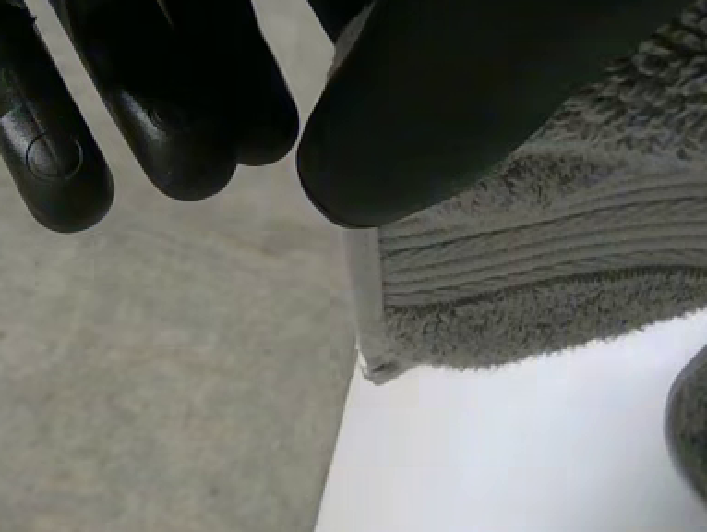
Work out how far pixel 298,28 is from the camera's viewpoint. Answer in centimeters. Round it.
75

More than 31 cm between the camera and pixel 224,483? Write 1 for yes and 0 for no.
1

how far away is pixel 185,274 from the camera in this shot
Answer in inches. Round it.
26

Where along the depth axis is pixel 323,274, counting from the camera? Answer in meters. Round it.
0.72

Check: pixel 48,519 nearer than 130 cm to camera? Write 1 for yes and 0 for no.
1

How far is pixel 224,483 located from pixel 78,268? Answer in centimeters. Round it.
23

